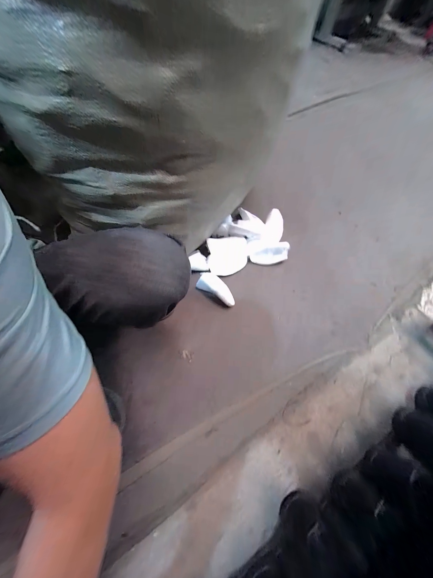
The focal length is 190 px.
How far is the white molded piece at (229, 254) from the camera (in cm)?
75.3
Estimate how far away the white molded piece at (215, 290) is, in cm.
68.6
